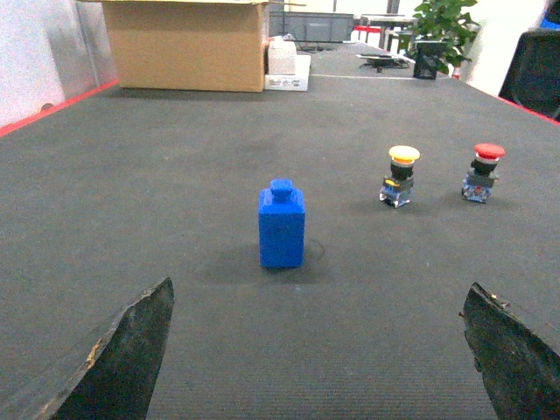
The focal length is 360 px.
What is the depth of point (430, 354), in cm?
29.3
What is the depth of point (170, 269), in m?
0.376
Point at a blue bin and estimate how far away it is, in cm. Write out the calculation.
Location: (281, 201)
Opposite edges: (281, 179), (281, 267)
Size in pixels = 267 - 179 = 88 px
Actual size: about 9.4 cm
Distance from the camera = focal length * actual size / size in pixels = 360 * 9.4 / 88 = 38.5 cm
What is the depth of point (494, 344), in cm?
8.6
